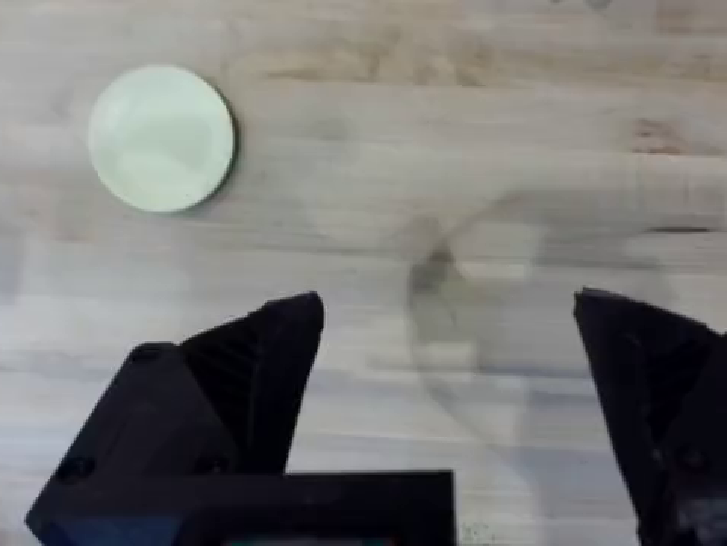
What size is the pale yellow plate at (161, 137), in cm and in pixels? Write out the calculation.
Actual span ~ 12.3 cm
Edges: (87, 139), (238, 139)
Span in the image = 238 - 87 = 151 px
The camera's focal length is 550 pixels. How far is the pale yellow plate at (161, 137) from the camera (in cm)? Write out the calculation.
Depth = focal length * actual span / span in the image = 550 * 12.3 / 151 = 44.8 cm
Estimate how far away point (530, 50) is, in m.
0.422
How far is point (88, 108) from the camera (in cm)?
43.7
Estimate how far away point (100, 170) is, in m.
0.437
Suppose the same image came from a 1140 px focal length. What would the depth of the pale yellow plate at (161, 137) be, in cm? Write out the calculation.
Depth = focal length * actual span / span in the image = 1140 * 12.3 / 151 = 92.9 cm
